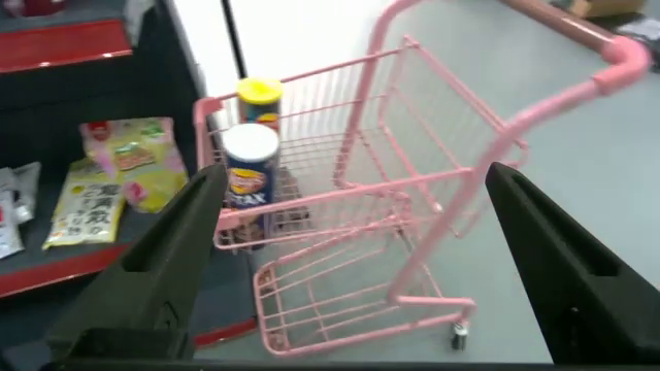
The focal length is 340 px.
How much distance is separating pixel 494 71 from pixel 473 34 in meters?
0.52

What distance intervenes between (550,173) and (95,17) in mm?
1754

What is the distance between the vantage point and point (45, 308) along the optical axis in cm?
99.6

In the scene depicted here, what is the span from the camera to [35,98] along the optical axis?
0.72 m

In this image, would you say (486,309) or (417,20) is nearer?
(486,309)

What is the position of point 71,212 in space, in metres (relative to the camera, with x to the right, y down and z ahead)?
(-0.531, 0.055, 0.708)

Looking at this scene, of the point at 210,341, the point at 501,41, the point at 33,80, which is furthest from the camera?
the point at 501,41

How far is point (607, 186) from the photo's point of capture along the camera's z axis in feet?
4.95

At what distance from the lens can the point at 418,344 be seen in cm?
106.5

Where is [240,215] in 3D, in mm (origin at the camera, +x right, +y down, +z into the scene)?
(-113, 39, 448)

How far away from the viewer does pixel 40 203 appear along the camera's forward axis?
2.487 ft

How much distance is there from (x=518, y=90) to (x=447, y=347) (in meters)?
1.70

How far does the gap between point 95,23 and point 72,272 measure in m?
0.52

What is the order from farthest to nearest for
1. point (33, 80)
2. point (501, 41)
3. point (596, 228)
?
point (501, 41) > point (596, 228) > point (33, 80)

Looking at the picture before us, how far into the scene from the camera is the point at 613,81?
40.0 cm

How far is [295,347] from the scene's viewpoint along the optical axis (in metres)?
0.99

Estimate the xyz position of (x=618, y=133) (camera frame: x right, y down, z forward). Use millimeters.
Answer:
(1501, -273, 1725)

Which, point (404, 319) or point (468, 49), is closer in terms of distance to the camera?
point (404, 319)

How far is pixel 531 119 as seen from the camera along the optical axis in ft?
1.33

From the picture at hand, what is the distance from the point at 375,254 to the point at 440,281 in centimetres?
25.0

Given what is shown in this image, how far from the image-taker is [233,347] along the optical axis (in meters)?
1.04

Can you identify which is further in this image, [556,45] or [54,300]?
[556,45]

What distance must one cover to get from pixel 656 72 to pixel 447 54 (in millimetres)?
1249
